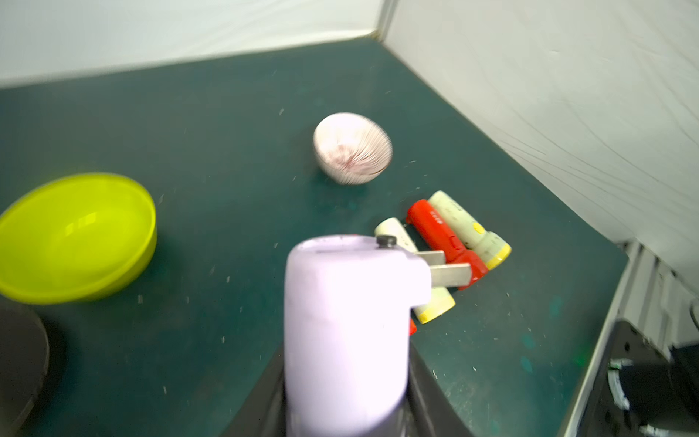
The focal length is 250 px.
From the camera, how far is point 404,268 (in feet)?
0.23

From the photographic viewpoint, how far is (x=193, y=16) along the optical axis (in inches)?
15.77

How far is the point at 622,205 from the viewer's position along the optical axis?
48.2 cm

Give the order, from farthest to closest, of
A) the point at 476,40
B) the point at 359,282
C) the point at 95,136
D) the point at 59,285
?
the point at 476,40
the point at 95,136
the point at 59,285
the point at 359,282

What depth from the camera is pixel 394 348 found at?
7.0 centimetres

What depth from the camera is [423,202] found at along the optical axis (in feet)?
1.17

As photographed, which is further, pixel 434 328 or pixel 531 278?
pixel 531 278

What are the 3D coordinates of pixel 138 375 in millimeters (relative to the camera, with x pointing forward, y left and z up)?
(216, 184, -128)

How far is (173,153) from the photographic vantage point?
331 mm

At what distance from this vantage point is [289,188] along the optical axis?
0.35m

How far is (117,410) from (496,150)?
0.66 metres

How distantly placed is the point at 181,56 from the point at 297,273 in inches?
21.20

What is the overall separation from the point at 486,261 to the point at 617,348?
0.21 m

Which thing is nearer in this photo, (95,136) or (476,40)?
(95,136)

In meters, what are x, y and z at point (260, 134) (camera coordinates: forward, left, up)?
(0.388, 0.141, 0.126)

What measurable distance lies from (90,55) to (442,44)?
26.78 inches

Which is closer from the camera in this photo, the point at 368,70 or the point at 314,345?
the point at 314,345

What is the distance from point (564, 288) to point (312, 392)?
46.8 centimetres

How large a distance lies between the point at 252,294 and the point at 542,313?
0.38 m

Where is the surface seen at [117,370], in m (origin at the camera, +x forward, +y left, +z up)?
(0.214, 0.201, -0.124)

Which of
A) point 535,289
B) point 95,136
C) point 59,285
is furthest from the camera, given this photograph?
point 535,289

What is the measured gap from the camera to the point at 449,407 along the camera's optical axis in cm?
6.6

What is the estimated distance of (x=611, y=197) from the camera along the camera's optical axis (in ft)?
1.61
